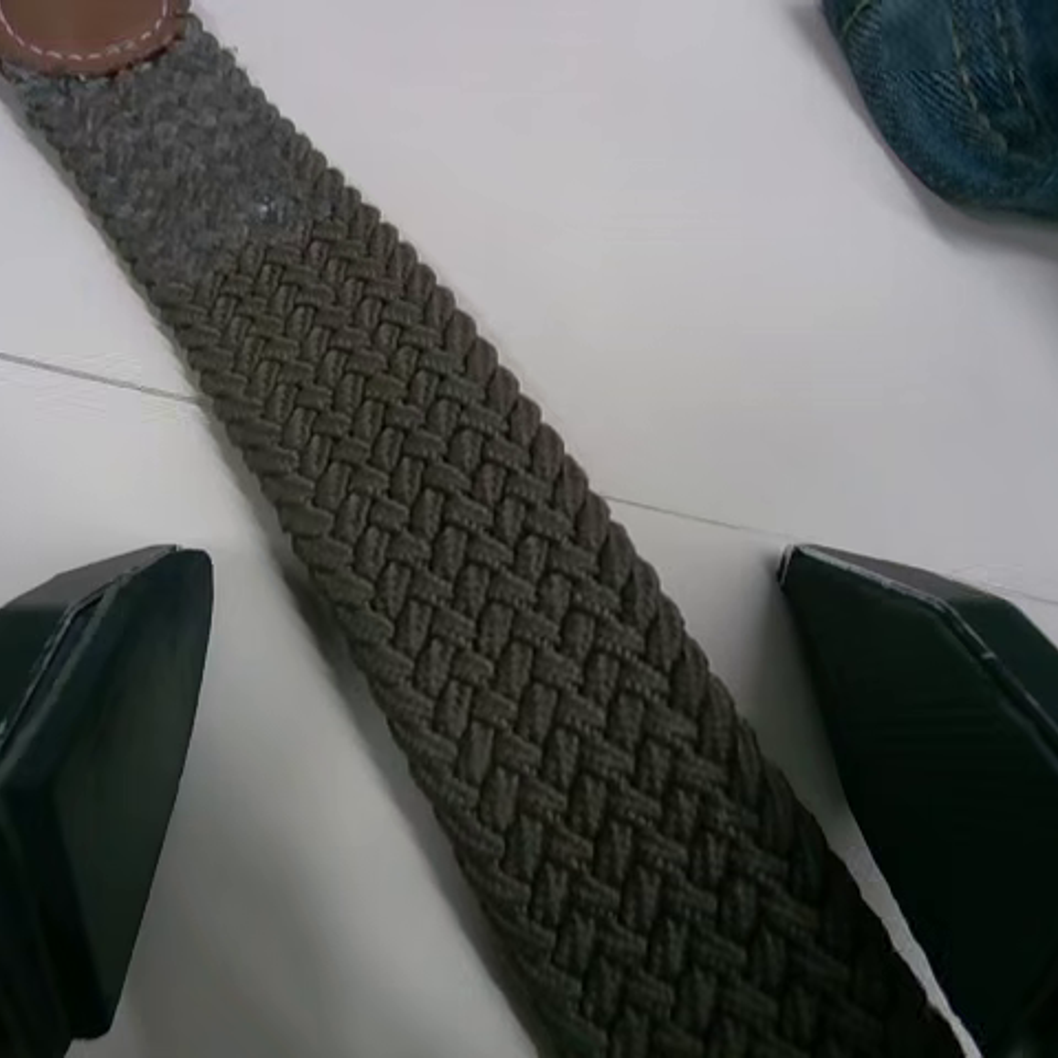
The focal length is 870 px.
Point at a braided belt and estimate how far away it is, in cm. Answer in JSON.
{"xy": [675, 913], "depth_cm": 7.2}
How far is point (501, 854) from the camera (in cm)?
7.5
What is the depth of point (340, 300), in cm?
10.3
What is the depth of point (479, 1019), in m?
0.08
